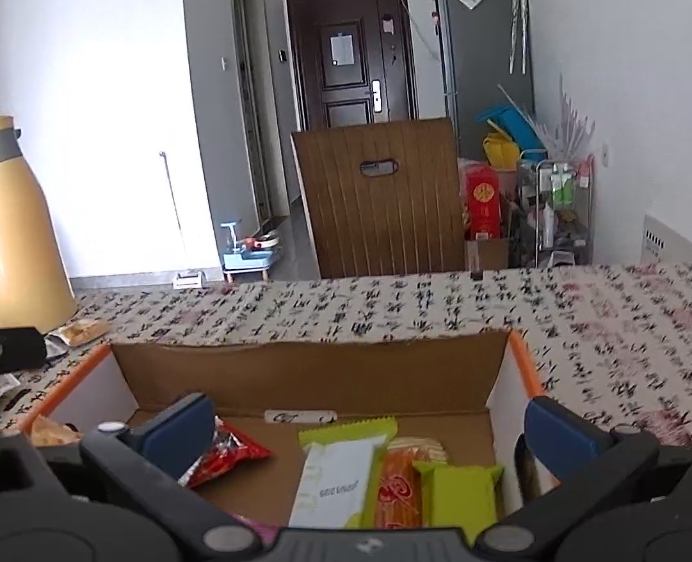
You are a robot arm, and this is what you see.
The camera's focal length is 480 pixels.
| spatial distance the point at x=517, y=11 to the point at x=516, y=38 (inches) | 7.1 |
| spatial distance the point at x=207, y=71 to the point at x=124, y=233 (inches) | 45.9 |
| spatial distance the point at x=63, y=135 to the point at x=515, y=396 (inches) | 129.6 |
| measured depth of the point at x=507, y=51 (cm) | 258.6 |
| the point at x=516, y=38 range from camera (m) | 2.540 |
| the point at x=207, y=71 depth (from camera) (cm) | 271.5 |
